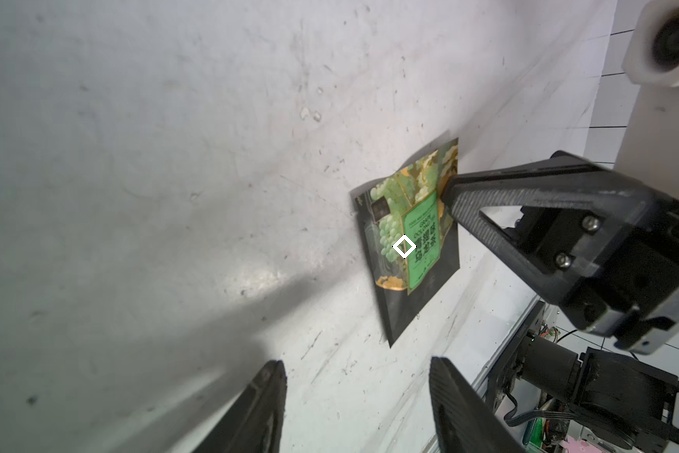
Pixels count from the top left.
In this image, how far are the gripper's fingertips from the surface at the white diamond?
Roughly 6.4cm
